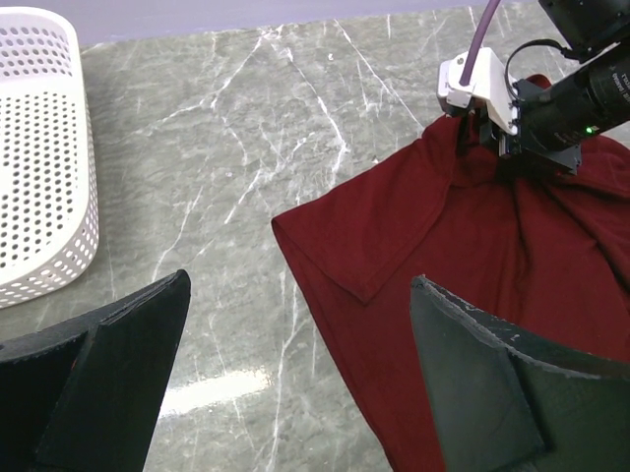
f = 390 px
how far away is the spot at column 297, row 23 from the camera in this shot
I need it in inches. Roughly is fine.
24 in.
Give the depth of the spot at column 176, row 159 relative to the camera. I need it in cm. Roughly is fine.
46 cm.
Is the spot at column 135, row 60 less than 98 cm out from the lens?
Yes.
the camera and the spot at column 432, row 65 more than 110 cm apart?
No.
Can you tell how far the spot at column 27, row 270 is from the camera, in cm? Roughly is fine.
30 cm.
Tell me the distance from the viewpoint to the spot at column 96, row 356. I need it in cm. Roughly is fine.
9 cm.
